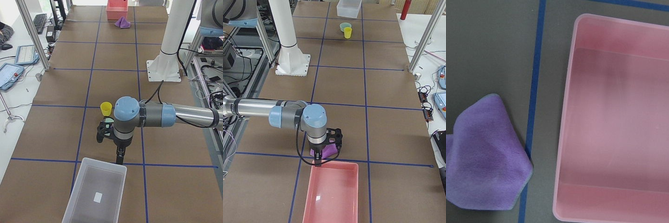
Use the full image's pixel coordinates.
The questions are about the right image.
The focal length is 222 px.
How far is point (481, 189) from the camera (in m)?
0.302
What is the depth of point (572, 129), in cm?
35.4
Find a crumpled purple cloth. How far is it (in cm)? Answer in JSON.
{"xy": [484, 163], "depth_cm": 28.9}
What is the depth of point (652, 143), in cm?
36.5
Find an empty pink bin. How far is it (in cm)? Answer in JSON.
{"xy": [638, 124], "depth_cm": 36.2}
